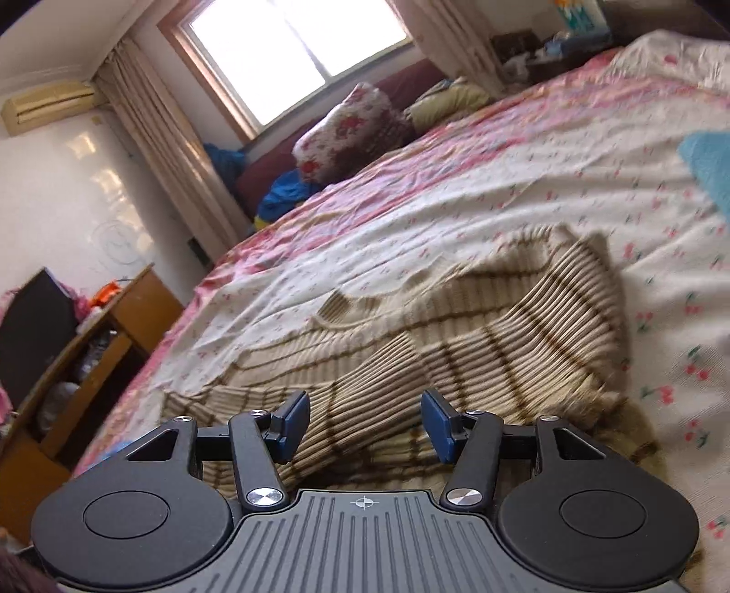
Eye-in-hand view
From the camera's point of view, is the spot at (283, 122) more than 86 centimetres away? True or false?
True.

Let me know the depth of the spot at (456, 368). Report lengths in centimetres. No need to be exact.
19 centimetres.

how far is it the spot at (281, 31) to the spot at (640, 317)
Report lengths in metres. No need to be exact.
2.77 metres.

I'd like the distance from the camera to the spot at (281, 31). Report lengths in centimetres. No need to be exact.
180 centimetres.

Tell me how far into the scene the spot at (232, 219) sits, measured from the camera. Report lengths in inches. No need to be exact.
88 inches.

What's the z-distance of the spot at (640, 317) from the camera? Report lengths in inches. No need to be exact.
6 inches.

